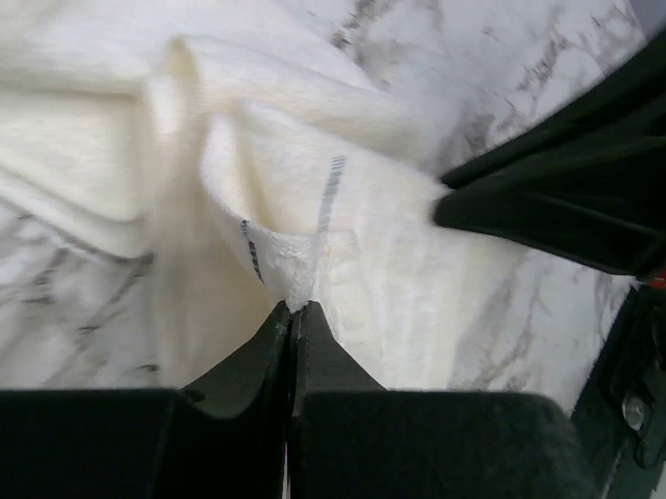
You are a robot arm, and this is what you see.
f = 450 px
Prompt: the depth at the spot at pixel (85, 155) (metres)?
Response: 0.183

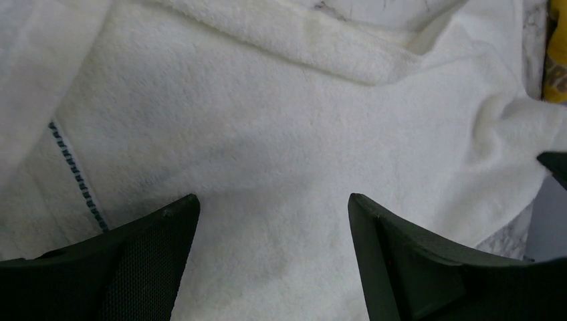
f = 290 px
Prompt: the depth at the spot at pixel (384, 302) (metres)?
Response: 0.100

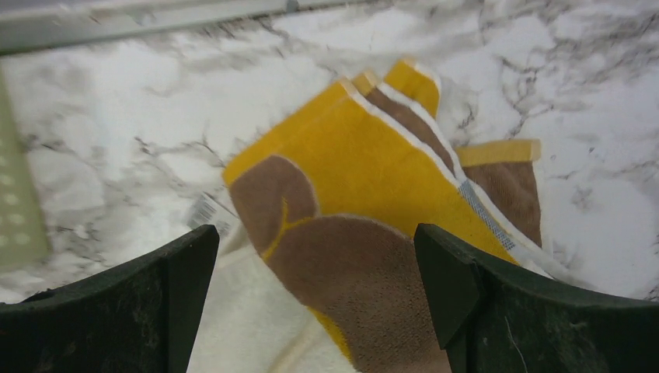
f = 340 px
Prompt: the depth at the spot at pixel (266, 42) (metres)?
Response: 0.252

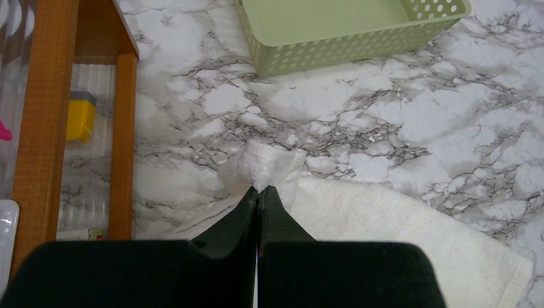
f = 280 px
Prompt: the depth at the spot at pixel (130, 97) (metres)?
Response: 0.307

